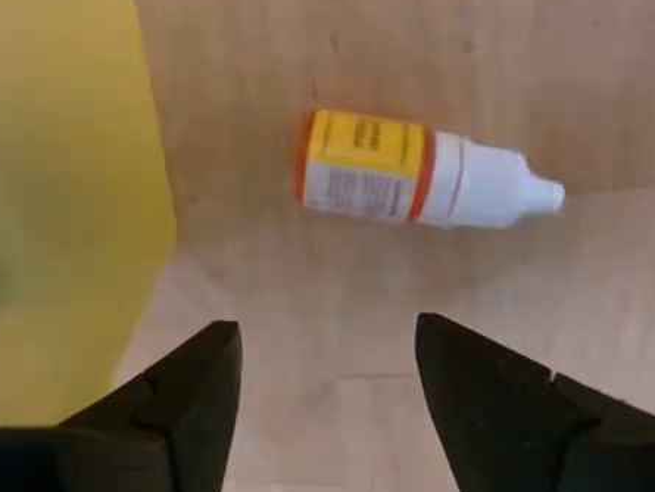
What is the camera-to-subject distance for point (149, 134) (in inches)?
3.92

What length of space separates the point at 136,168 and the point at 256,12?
0.04m

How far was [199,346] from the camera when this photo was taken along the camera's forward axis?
0.08 m

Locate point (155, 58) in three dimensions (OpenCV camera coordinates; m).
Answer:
(-0.036, -0.039, 0.095)

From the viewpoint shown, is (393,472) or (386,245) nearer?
(386,245)

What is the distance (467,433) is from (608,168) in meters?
0.06

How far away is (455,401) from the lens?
8.9 centimetres

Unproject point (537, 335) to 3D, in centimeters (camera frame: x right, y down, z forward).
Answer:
(4.8, 2.1, 11.4)

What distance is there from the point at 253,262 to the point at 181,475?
2.34 inches

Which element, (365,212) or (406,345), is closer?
(365,212)

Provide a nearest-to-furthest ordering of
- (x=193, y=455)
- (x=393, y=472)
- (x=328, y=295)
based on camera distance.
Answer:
1. (x=193, y=455)
2. (x=328, y=295)
3. (x=393, y=472)

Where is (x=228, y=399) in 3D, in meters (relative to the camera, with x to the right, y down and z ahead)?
(-0.018, 0.029, 0.087)

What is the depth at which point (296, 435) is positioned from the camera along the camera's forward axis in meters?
0.14

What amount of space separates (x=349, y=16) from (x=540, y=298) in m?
0.07

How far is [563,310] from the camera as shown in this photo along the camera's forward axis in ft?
0.36

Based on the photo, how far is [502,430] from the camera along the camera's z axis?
0.245ft

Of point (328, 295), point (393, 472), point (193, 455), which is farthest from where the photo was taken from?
point (393, 472)

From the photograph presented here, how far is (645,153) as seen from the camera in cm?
9.5

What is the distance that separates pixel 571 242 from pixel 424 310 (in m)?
0.03

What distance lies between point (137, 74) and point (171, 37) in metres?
0.01

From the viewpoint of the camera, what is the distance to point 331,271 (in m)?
0.11

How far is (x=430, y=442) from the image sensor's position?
0.435 feet

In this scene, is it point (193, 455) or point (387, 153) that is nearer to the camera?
point (193, 455)
